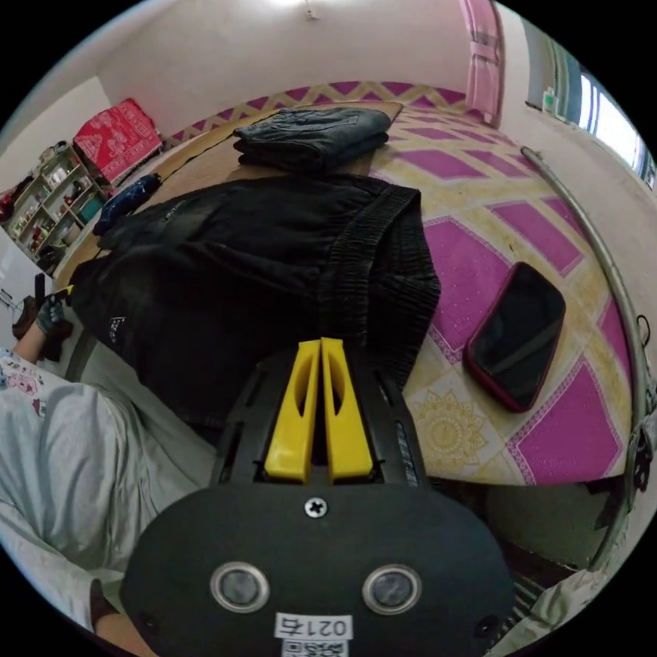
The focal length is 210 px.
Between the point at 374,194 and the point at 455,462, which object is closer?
the point at 455,462

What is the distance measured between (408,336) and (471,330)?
0.282 feet

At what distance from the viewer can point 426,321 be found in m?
0.213

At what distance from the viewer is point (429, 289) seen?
0.217 meters

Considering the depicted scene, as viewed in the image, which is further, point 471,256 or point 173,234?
point 173,234

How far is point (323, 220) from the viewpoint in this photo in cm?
30.0

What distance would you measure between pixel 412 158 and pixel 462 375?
0.558 meters

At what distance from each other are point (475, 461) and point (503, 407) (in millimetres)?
66

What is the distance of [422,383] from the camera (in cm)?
20.7

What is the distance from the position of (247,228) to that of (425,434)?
392 mm

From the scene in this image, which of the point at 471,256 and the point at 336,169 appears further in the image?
the point at 336,169

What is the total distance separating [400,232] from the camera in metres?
0.273

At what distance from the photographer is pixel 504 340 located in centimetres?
19.4

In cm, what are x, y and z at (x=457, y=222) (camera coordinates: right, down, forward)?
(21.9, -18.3, 30.4)

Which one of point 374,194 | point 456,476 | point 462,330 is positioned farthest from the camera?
point 374,194

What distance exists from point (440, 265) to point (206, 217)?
0.448 metres

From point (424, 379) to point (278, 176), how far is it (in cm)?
49.7

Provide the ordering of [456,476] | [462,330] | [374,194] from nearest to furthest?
1. [456,476]
2. [462,330]
3. [374,194]

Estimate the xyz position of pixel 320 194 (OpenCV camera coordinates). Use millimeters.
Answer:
(-14, -240, 346)

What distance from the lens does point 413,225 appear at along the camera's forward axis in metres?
0.285

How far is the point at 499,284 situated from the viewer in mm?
239

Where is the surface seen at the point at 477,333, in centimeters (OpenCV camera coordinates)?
(16.6, 0.3, 20.6)

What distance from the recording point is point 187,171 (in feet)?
2.311
